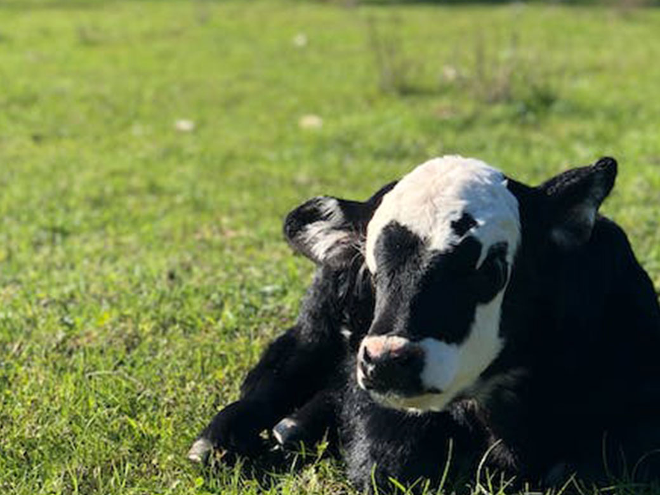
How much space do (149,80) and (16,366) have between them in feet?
32.7

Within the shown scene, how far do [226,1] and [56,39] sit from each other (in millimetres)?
5852

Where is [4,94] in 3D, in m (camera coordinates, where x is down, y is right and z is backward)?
(-1.77, -3.78, -13.72)

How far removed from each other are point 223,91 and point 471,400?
34.8ft

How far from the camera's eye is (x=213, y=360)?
5.40 m

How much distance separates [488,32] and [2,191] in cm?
1068

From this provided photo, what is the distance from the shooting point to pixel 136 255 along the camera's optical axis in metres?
7.58

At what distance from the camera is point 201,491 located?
4.10m

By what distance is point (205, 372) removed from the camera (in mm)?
5283

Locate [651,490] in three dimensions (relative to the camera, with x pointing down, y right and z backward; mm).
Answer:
(819, 1085, -3964)

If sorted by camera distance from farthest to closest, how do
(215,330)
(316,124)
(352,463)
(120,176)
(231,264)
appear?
(316,124) > (120,176) > (231,264) > (215,330) > (352,463)

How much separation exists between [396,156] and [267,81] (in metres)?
4.72

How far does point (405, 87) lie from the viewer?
13.3 m

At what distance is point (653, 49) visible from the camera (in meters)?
16.1

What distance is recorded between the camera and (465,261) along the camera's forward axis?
3.58 metres

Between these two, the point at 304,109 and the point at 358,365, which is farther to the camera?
the point at 304,109

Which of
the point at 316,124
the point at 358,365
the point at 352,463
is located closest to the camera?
the point at 358,365

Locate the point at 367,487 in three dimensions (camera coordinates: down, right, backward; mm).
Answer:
(831, 131, -4084)

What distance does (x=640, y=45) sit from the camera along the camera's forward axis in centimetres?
1656

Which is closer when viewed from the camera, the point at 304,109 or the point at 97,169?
the point at 97,169

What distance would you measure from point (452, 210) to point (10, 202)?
6.11 metres

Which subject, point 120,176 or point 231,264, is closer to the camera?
point 231,264

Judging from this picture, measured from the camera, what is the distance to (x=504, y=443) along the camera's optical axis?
13.0 ft
